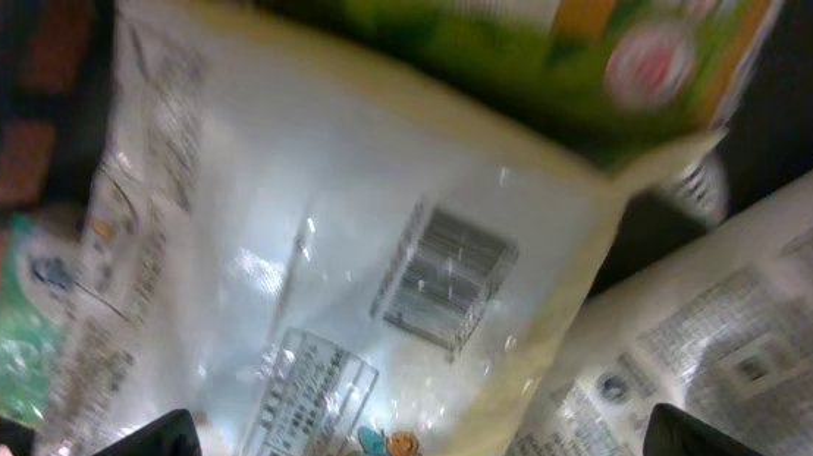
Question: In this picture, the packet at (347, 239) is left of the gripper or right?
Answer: Left

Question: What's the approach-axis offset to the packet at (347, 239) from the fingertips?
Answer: 0.014m

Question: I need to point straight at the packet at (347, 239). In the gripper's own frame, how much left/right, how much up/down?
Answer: Left by 0.014m / up by 0.036m

